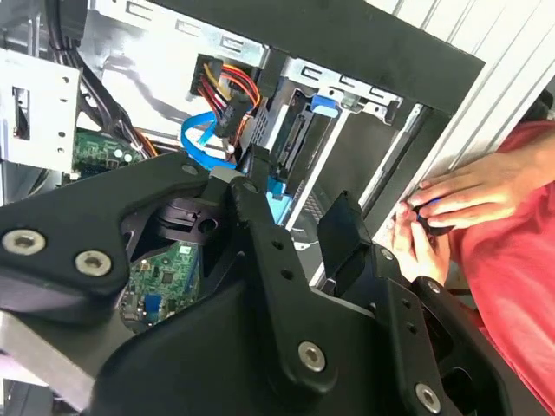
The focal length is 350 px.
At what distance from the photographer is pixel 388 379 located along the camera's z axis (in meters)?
0.070

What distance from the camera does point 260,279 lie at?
7.6cm

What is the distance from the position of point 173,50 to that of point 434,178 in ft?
1.259

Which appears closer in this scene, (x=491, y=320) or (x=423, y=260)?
(x=423, y=260)

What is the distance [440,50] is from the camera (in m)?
0.197

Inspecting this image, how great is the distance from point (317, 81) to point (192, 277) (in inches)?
13.76

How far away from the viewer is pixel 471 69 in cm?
20.9

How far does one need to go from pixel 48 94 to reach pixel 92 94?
0.131ft

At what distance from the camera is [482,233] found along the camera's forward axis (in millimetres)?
653

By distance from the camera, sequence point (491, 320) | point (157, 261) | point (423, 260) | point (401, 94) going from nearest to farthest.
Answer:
point (401, 94), point (157, 261), point (423, 260), point (491, 320)

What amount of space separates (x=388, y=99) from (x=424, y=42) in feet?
0.118

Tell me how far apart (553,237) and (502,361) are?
60.1 centimetres

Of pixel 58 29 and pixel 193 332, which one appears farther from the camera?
pixel 58 29

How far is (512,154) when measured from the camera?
0.479 meters

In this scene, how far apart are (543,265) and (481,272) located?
0.358 ft

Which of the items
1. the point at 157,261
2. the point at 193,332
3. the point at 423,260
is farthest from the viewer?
the point at 423,260

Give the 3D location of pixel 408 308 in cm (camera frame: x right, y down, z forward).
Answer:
(3.5, 2.7, 9.0)

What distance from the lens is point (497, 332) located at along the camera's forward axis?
2.129ft

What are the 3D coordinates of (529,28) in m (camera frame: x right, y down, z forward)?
(0.292, -0.206, 0.392)

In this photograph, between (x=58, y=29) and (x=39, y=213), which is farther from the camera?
(x=58, y=29)

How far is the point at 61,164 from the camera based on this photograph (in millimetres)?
195

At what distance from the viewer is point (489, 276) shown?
2.119ft

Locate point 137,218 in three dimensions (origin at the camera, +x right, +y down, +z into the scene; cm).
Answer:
(-3.4, 0.3, 8.5)
